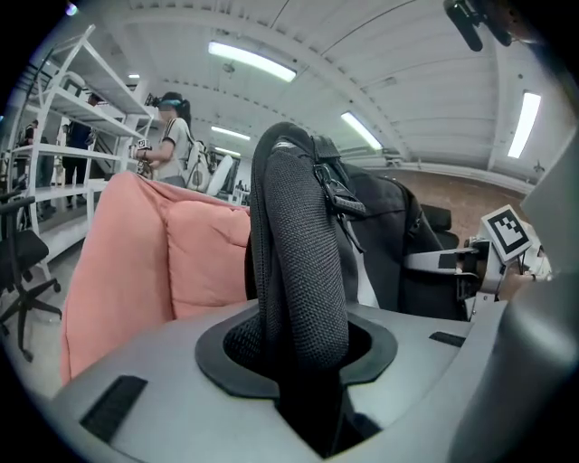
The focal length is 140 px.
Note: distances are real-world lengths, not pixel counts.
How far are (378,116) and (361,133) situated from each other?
1.509 feet

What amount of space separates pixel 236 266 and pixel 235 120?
4.915 meters

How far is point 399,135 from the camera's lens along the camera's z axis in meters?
2.092

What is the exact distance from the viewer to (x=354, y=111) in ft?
6.323

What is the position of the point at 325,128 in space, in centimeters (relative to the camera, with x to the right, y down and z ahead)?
(81.7, -261.8, 295.6)

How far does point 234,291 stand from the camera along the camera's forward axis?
0.239 m

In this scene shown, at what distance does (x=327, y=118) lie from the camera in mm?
2495

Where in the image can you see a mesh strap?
(303,272)

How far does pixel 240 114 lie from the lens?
9.747 ft

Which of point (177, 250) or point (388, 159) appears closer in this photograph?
point (177, 250)

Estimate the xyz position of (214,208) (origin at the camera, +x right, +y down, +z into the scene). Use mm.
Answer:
(-169, -50, 270)

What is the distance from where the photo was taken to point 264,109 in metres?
2.658

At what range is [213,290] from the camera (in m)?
0.220

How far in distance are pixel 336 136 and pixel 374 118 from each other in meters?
1.519

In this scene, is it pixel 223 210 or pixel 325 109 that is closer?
pixel 223 210

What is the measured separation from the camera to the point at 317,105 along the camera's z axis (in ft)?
7.045

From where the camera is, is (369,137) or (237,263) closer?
(237,263)

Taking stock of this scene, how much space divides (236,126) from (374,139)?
4.101 meters
